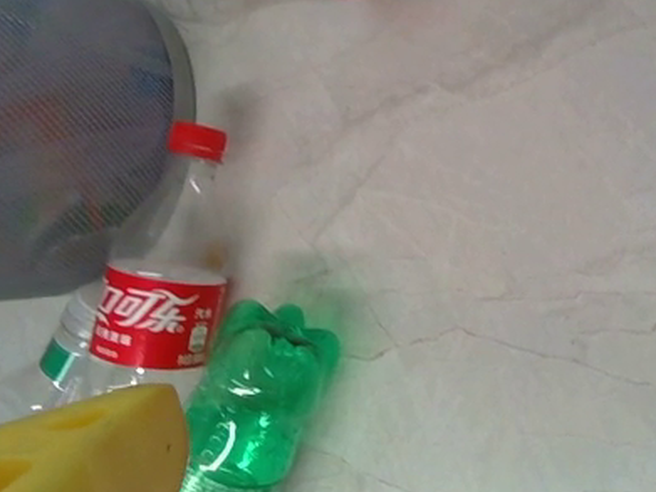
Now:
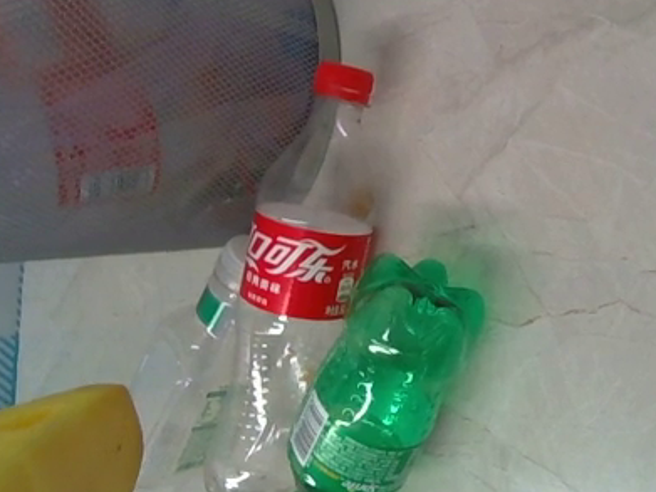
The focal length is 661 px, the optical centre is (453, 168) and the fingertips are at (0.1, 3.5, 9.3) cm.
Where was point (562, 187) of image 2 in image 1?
[405, 230]
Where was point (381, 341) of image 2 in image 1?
[242, 381]
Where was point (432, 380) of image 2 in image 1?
[290, 417]
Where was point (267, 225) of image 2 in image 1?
[118, 279]
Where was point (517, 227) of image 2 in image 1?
[366, 269]
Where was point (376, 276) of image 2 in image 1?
[236, 320]
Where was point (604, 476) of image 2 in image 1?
[451, 486]
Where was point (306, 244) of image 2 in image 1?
[158, 294]
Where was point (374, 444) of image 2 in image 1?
[234, 483]
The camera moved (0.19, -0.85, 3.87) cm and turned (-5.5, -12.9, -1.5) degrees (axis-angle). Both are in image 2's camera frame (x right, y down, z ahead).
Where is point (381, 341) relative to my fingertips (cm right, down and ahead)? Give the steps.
In image 1: (242, 381)
Lens distortion: small
Corrected for the turn = (242, 381) rotated by (5.5, 12.9, 1.5) degrees = (396, 302)
Disparity in y = 302 - 341 = -39 px
Pixels from centre = 302 - 168 = 134 px
Depth = (focal length * move down - pixels from centre * move ahead) / disparity = (661 * (-0.85) - 134 * 3.87) / (-39) = (-561.85 - 518.58) / (-39) = -1080.43 / (-39) = 27.7 cm
Right of the camera = (x - centre x) * depth / focal length = (381 - 453) * 27.7 / 661 = -3.0 cm
Down from the camera = (y - centre y) * depth / focal length = (341 - 168) * 27.7 / 661 = 7.2 cm
From the fingertips = (right, down, depth) - fingertips = (-3.0, 7.2, 27.7) - (0.1, 3.5, 9.3) = (-3.1, 3.7, 18.4) cm
If I closed now, would that point be between the fingertips? no
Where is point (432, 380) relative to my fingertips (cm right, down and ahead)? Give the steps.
In image 1: (290, 417)
Lens distortion: small
Corrected for the turn = (290, 417) rotated by (5.5, 12.9, 1.5) degrees = (439, 338)
Disparity in y = 338 - 380 = -42 px
Pixels from centre = 338 - 168 = 170 px
Depth = (focal length * move down - pixels from centre * move ahead) / disparity = (661 * (-0.85) - 170 * 3.87) / (-42) = (-561.85 - 657.9) / (-42) = -1219.75 / (-42) = 29.0 cm
Right of the camera = (x - centre x) * depth / focal length = (432 - 453) * 29.0 / 661 = -0.9 cm
Down from the camera = (y - centre y) * depth / focal length = (380 - 168) * 29.0 / 661 = 9.3 cm
From the fingertips = (right, down, depth) - fingertips = (-0.9, 9.3, 29.0) - (0.1, 3.5, 9.3) = (-1.0, 5.8, 19.7) cm
If I closed now, would that point be between the fingertips? no
